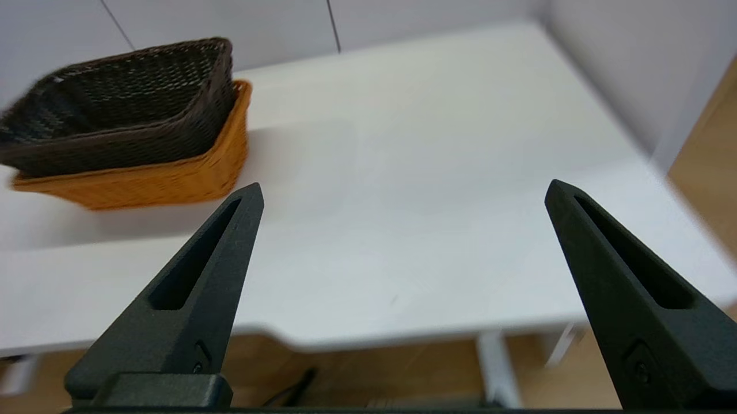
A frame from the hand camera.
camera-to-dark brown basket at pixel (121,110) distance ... 570 mm
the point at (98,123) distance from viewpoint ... 578 mm
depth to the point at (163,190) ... 454 mm
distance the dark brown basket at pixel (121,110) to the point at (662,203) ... 719 mm
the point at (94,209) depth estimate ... 511 mm
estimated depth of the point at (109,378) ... 63 mm
